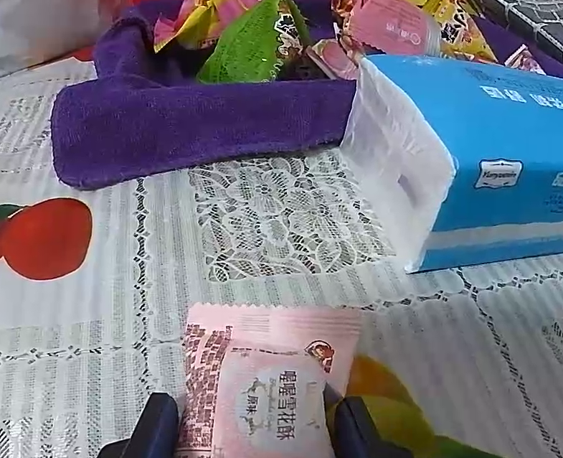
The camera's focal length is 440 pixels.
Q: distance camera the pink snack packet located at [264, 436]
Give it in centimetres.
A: about 9.9 cm
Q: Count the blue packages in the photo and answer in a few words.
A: one blue package
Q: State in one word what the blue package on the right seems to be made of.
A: plastic
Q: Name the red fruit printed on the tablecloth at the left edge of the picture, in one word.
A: apple
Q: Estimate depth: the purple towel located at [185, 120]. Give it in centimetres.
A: about 19.2 cm
